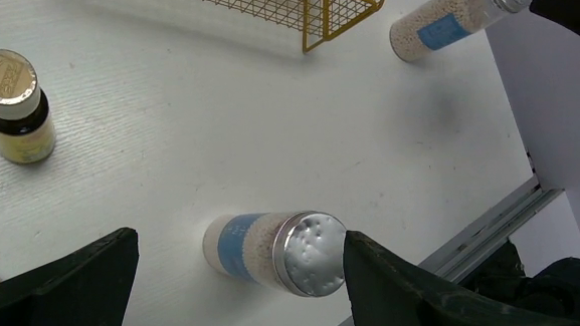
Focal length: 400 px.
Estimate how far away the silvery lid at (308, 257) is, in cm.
26.0
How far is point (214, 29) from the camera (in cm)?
40.6
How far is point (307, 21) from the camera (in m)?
0.460
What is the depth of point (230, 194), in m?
0.400
